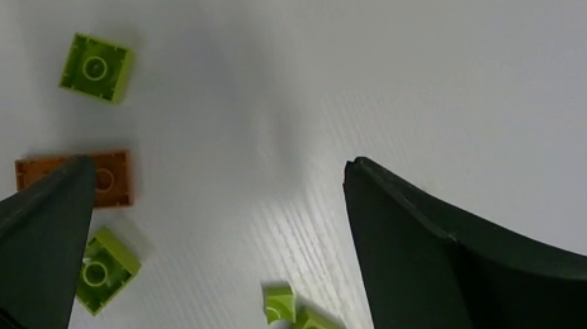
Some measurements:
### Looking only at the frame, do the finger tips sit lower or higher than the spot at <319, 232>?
Higher

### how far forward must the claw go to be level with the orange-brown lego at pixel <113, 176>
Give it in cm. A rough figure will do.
7 centimeters

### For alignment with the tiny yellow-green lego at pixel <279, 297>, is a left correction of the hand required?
No

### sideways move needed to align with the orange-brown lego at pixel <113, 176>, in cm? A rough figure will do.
Left by 6 centimeters

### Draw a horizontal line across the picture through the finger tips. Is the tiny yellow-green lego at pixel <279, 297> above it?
No

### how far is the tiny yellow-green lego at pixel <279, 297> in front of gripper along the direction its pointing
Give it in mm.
14 millimeters

